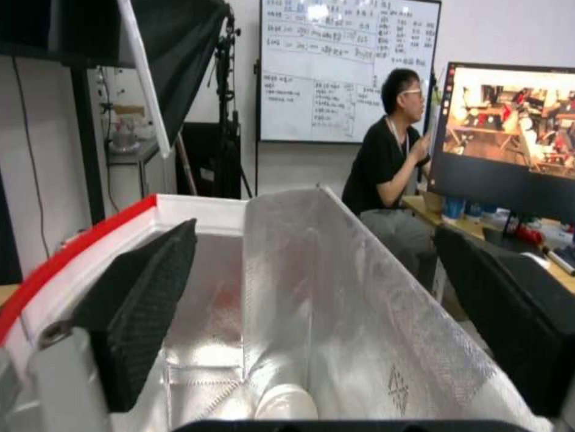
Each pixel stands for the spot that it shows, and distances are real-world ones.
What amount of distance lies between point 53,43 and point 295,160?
82.40 inches

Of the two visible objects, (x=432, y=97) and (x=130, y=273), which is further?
(x=432, y=97)

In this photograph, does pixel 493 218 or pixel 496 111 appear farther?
pixel 493 218

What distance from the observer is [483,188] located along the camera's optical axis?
1072mm

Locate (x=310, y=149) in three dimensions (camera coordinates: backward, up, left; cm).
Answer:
(-272.9, 45.4, -21.0)

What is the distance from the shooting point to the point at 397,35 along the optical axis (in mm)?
2433

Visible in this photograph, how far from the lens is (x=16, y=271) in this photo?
735 mm

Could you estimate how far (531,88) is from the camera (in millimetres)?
985

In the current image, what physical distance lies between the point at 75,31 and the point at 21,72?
0.710 feet

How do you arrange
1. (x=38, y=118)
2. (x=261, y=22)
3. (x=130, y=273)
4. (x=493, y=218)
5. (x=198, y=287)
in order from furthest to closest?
(x=261, y=22) → (x=493, y=218) → (x=38, y=118) → (x=198, y=287) → (x=130, y=273)

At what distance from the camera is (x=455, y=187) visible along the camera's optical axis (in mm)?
1108

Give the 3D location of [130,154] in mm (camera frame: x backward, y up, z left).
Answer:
(-1605, 248, 851)

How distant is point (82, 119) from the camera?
1108 millimetres

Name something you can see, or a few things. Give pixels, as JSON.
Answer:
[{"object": "white round lid", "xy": [285, 403]}]

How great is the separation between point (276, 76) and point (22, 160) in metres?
1.756

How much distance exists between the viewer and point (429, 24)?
2460 millimetres

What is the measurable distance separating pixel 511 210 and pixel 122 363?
128.6 cm

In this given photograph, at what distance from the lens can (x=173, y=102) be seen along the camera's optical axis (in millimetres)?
1079
